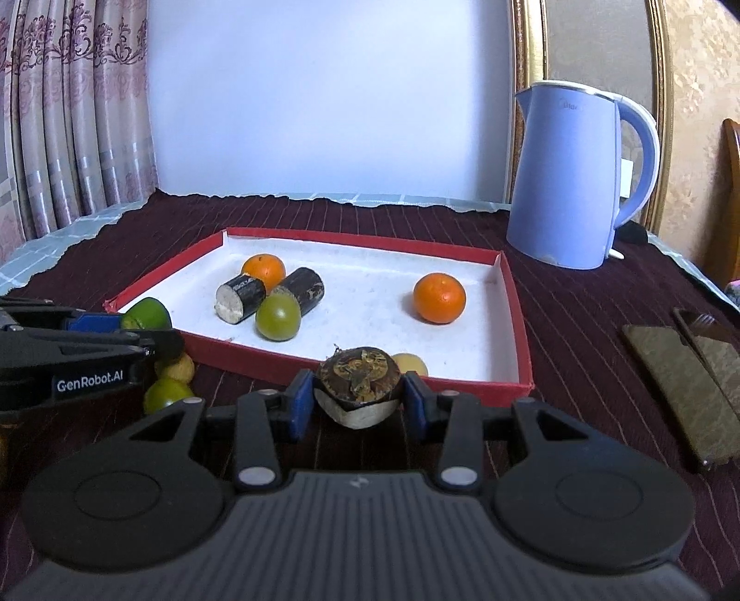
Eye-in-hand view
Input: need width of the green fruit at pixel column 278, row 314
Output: Maybe 0.034 meters.
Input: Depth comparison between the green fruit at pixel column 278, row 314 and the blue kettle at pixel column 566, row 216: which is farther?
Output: Looks like the blue kettle.
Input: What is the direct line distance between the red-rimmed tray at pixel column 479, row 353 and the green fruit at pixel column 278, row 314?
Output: Somewhere around 0.149 meters.
